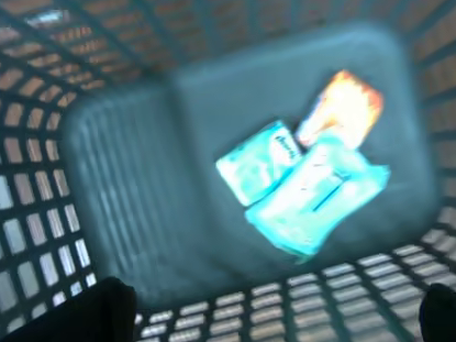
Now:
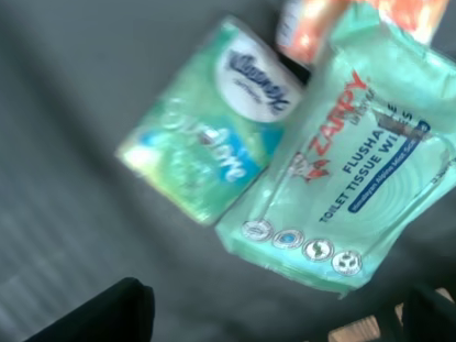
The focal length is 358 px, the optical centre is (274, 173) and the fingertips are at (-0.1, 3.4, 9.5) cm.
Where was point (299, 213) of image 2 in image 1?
[290, 208]
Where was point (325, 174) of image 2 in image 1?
[305, 191]
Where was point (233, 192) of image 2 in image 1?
[263, 193]
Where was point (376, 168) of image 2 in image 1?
[328, 192]
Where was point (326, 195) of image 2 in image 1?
[304, 201]
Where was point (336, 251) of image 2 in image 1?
[303, 232]
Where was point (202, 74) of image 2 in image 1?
[262, 139]
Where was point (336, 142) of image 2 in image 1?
[312, 178]
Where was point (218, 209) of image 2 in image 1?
[253, 200]
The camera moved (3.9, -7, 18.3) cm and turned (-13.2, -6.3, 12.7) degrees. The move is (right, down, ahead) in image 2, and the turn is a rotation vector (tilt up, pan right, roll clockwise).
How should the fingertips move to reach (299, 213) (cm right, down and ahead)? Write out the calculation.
Same point in image 1: (290, 208)
Lens distortion: small
Corrected for the turn = (290, 208) rotated by (13.2, 6.3, -12.7) degrees = (328, 117)
Parallax in y = 117 - 213 = -96 px
Pixels from centre = 117 - 173 = -56 px
Depth = (focal length × move down - pixels from centre × move ahead) / parallax = (358 × (-7) - (-56) × 18.3) / (-96) = (-2506 - (-1024.8)) / (-96) = -1481.2 / (-96) = 15.4 cm
Right of the camera = (x - centre x) × depth / focal length = (299 - 274) × 15.4 / 358 = 1.1 cm
Down from the camera = (y - centre y) × depth / focal length = (213 - 173) × 15.4 / 358 = 1.7 cm
Offset = (right, down, depth) - fingertips = (1.1, 1.7, 15.4) - (-0.1, 3.4, 9.5) = (1.2, -1.7, 5.9) cm
Between the fingers? no
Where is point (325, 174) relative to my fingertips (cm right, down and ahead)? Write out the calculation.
Same point in image 1: (305, 191)
Lens distortion: small
Corrected for the turn = (305, 191) rotated by (13.2, 6.3, -12.7) degrees = (340, 96)
Parallax in y = 96 - 174 = -78 px
Pixels from centre = 96 - 173 = -77 px
Depth = (focal length × move down - pixels from centre × move ahead) / parallax = (358 × (-7) - (-77) × 18.3) / (-78) = (-2506 - (-1409.1)) / (-78) = -1096.9 / (-78) = 14.1 cm
Right of the camera = (x - centre x) × depth / focal length = (325 - 274) × 14.1 / 358 = 2.0 cm
Down from the camera = (y - centre y) × depth / focal length = (174 - 173) × 14.1 / 358 = 0.0 cm
Offset = (right, down, depth) - fingertips = (2.0, 0.0, 14.1) - (-0.1, 3.4, 9.5) = (2.1, -3.4, 4.6) cm
Between the fingers? no
